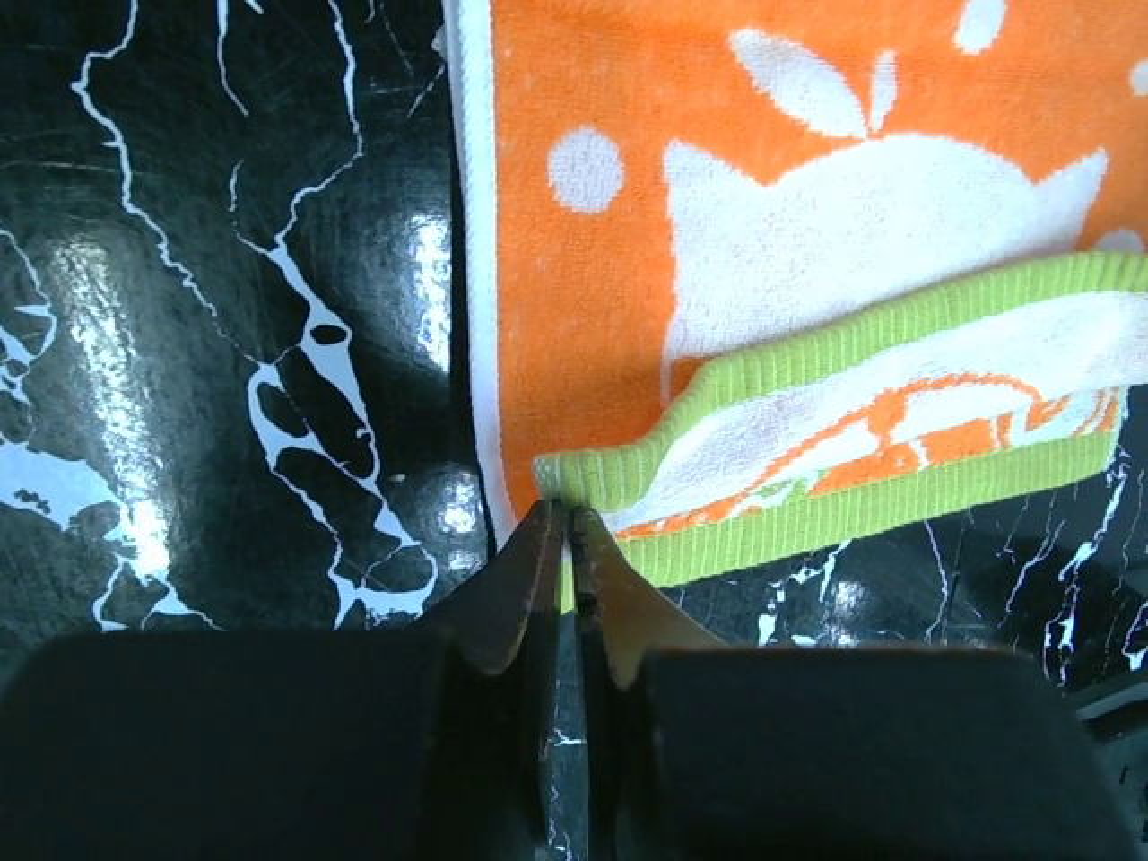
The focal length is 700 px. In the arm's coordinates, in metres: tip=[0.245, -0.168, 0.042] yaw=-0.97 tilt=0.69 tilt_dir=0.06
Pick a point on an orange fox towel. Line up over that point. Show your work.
Orange fox towel: at (704, 180)
Spot straight below the gripper: (566, 526)
Error right in the image ≈ 0.045 m
Error up in the image ≈ 0.072 m
Image right, in the arm's axes = (cos(yaw), sin(yaw)) = (cos(-0.97), sin(-0.97)) = (0.565, -0.825)
Image up, in the arm's axes = (-sin(yaw), cos(yaw)) = (0.825, 0.565)
Move = error right × image right + error up × image up = 0.045 × (0.565, -0.825) + 0.072 × (0.825, 0.565) = (0.085, 0.004) m
Goal = tip + move = (0.245, -0.168) + (0.085, 0.004) = (0.330, -0.164) m
Distance to move = √(0.085² + 0.004²) = 0.085 m
Lined up before moving (within 0.02 m)? 0.085 ≥ 0.02, so no
